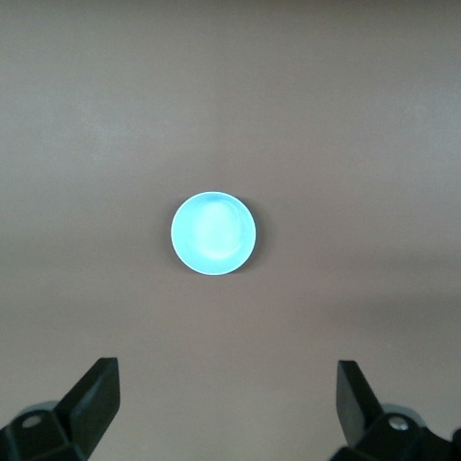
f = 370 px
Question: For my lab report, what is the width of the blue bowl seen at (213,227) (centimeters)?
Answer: 12.1 centimeters

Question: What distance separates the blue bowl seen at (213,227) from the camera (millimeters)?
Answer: 565 millimeters

